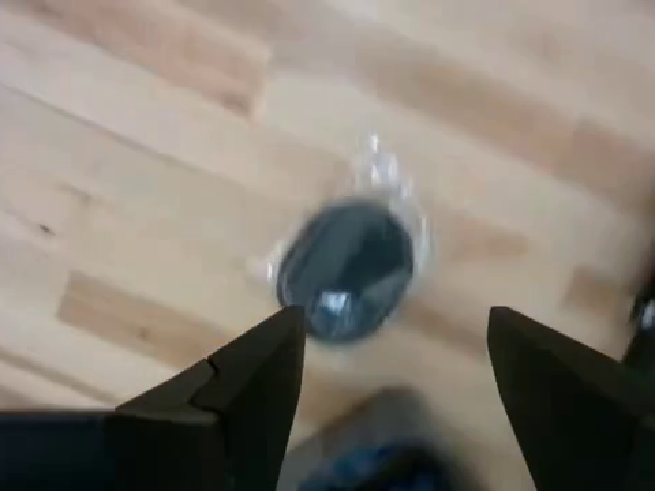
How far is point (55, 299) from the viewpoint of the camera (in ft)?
1.019

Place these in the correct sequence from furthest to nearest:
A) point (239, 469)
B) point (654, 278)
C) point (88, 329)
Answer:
point (88, 329) > point (654, 278) > point (239, 469)

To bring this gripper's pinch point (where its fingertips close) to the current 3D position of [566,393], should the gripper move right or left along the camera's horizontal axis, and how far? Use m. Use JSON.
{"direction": "right", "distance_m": 0.022}

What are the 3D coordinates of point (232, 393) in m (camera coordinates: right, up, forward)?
(-0.013, -0.021, 0.064)

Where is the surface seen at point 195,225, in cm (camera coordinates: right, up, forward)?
(-8.7, 1.3, 29.8)

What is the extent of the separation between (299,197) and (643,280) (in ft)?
0.776

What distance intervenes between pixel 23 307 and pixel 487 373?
0.321 meters

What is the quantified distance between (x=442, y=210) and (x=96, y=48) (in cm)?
24.5

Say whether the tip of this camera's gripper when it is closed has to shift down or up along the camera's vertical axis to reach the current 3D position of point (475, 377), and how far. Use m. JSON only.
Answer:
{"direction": "down", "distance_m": 0.071}

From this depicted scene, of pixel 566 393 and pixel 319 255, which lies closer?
pixel 566 393

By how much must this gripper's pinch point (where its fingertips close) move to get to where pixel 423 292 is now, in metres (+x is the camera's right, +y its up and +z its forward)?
(0.047, -0.012, 0.185)

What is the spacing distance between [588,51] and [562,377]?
275 mm

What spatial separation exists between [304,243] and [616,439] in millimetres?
238

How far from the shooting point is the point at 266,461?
0.078m

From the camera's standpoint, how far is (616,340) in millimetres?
287

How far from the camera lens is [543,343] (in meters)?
0.079

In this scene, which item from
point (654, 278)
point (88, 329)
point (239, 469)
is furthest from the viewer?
point (88, 329)

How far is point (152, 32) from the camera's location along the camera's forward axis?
28.5 cm

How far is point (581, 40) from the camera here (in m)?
0.267

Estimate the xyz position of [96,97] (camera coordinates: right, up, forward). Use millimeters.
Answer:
(-148, 95, 293)

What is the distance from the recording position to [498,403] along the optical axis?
29.8 cm

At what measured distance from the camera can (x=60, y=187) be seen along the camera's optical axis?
30.2cm

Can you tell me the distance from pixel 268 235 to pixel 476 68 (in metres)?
0.171

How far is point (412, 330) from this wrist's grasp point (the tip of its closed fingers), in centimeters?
19.7

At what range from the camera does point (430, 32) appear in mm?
273

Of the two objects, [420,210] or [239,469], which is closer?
[239,469]

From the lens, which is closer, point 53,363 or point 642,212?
point 642,212
